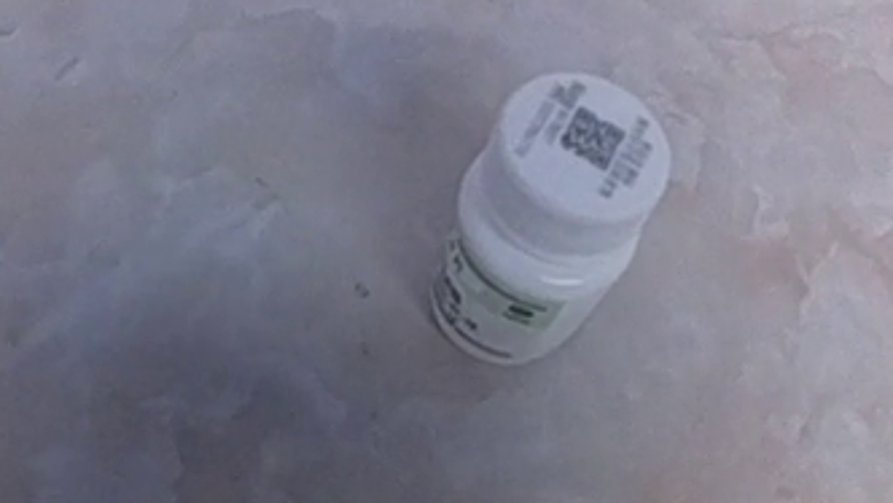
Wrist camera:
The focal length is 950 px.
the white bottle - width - 2.8 cm
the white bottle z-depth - 12.6 cm
